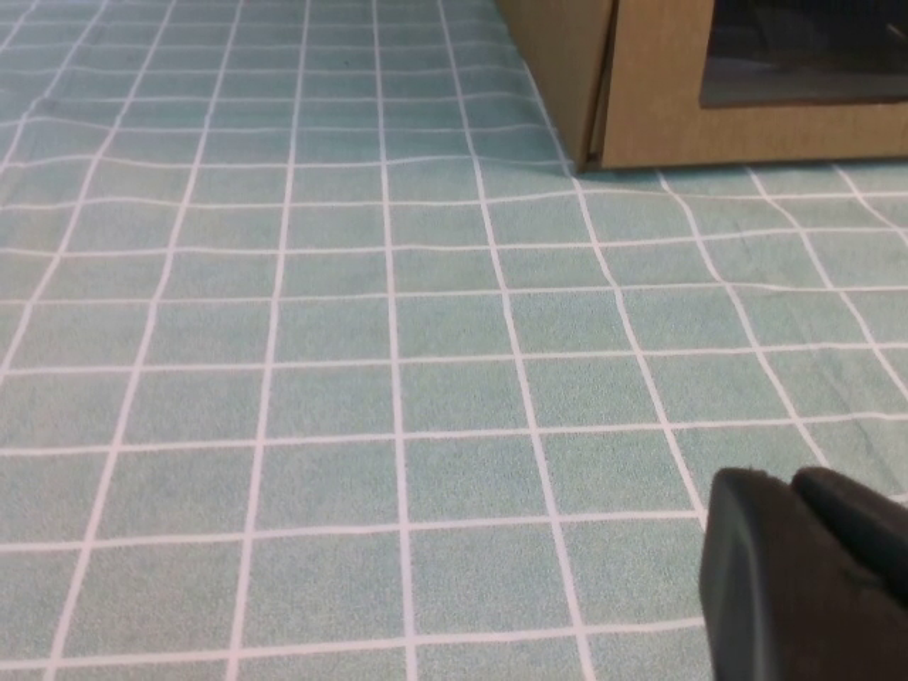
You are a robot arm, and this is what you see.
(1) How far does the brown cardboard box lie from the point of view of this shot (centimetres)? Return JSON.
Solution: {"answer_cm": 41.3}
